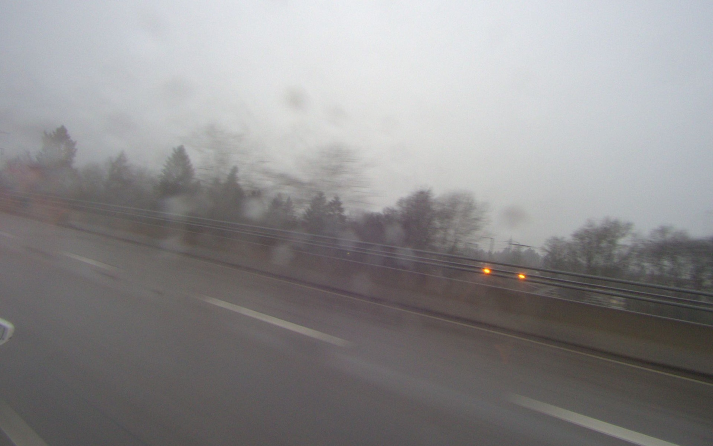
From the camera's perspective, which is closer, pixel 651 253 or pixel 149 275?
pixel 149 275

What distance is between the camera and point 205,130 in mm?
23954

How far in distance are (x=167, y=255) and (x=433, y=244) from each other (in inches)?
1820

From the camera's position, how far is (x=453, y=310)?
815 centimetres

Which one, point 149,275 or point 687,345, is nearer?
point 687,345

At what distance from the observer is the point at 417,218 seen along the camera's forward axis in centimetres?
5280

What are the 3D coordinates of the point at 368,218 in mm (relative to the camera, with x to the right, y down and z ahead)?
(535, -749, 19432)

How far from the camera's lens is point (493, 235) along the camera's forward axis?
45216mm

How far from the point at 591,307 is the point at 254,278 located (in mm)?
7761

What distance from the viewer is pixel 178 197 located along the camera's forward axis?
69.5 ft

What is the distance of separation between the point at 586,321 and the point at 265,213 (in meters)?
19.2

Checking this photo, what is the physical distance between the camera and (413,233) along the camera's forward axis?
51539 millimetres

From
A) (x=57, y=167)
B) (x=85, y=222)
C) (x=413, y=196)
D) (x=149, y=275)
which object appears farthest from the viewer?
(x=413, y=196)

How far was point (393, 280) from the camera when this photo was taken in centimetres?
914

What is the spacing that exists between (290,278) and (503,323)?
5.73 meters

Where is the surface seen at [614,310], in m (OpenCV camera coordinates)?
(5.85, 1.69, 8.36)

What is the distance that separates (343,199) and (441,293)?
1181 cm

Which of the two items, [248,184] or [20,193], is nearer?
[20,193]

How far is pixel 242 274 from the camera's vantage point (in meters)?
10.3

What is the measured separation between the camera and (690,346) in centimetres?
622

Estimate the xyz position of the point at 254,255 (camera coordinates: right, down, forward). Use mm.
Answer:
(-3302, 697, 11651)

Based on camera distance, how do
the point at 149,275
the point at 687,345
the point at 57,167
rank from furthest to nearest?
the point at 57,167 > the point at 149,275 > the point at 687,345

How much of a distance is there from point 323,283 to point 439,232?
39.9 m
